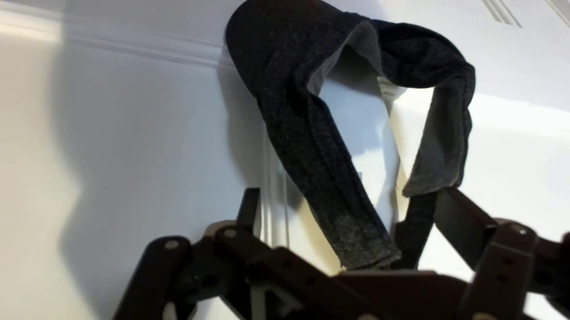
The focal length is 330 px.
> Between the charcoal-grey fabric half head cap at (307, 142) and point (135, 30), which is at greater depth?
Point (135, 30).
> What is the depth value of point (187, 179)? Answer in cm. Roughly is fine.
About 22 cm.
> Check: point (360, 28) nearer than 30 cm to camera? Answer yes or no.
Yes.
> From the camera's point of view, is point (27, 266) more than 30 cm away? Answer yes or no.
No.
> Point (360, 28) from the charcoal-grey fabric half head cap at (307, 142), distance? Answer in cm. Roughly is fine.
About 12 cm.
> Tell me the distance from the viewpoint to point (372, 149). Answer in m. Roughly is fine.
About 0.26 m.
